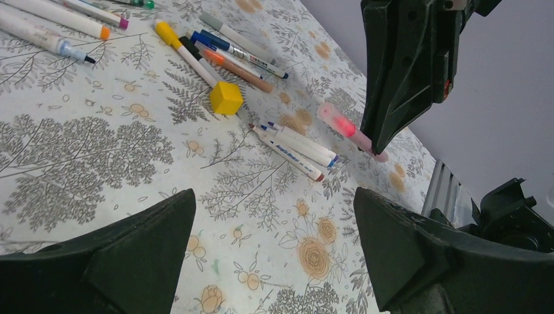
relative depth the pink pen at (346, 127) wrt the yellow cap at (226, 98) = -87mm
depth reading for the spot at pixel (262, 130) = 334mm
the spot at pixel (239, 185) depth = 279mm
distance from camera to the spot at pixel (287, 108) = 401mm
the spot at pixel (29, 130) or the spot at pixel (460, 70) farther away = the spot at pixel (460, 70)
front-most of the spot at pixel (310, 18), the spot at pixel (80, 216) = the spot at pixel (80, 216)
